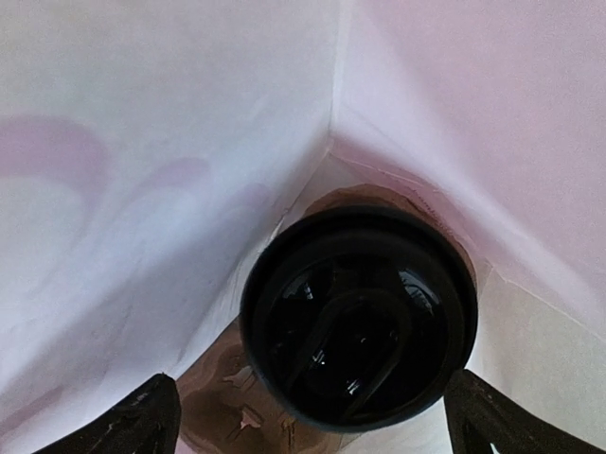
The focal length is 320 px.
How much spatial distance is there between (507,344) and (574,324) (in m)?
0.059

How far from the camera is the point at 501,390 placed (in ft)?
0.617

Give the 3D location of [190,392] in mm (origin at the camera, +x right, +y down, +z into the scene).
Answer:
(-78, 112, 186)

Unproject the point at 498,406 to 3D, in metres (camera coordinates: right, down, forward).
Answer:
(0.050, 0.047, 0.064)

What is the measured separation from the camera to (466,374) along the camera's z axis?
8.4cm

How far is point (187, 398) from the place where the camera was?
0.603 ft

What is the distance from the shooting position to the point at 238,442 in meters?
0.181

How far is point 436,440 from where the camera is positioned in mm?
194

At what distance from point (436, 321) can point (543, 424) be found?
85mm

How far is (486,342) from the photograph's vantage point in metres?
0.189

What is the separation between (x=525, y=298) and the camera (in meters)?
0.182

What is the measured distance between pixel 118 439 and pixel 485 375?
22.8 centimetres

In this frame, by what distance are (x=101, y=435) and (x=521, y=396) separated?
26.1 cm

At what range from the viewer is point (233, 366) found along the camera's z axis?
0.649ft

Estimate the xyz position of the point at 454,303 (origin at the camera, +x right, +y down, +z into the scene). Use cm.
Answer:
(6.8, 3.7, 13.6)

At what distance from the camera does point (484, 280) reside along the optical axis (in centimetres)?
18.9
